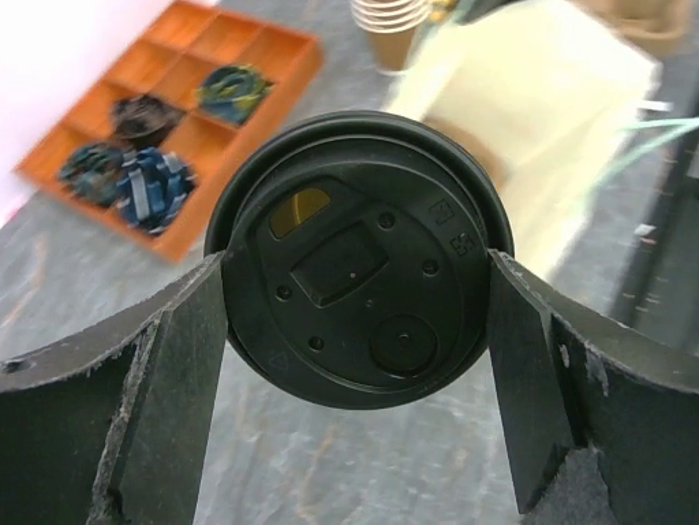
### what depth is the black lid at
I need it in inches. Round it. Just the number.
6

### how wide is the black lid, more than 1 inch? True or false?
true

